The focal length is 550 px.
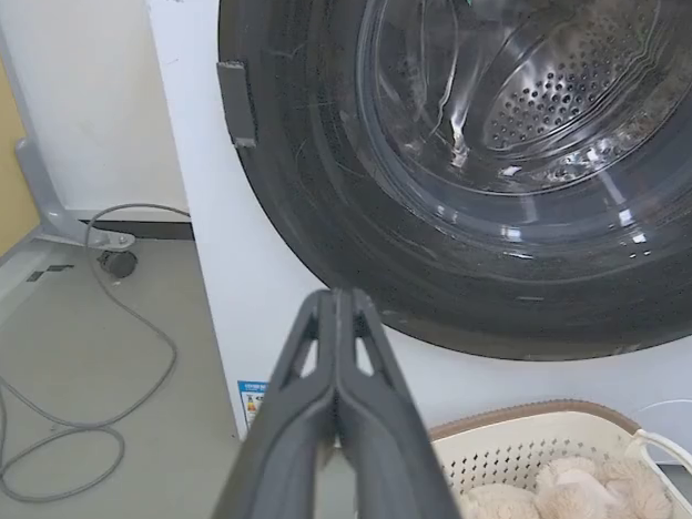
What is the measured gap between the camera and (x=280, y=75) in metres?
0.39

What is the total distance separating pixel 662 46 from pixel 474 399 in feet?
1.24

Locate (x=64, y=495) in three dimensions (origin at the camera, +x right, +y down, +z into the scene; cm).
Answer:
(-35.4, 29.7, 67.0)

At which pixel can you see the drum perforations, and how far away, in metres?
[563,93], 0.452 metres

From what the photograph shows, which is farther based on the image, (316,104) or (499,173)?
(499,173)

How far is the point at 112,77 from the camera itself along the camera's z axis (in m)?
1.01

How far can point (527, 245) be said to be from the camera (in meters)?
0.49

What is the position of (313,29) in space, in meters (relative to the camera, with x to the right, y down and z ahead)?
(-0.023, -0.160, 0.381)

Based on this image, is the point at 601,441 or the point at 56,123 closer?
the point at 601,441

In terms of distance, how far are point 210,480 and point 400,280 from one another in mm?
397

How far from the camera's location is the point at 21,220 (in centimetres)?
105.5

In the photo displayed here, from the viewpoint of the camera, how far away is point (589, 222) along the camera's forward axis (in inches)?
19.04

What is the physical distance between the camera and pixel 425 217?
48.5 centimetres

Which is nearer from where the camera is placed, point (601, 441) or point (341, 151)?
point (341, 151)

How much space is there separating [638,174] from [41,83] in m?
1.04

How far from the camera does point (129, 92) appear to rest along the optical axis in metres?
1.03

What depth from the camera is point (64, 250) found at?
1183 mm

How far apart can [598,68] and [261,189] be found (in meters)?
0.29
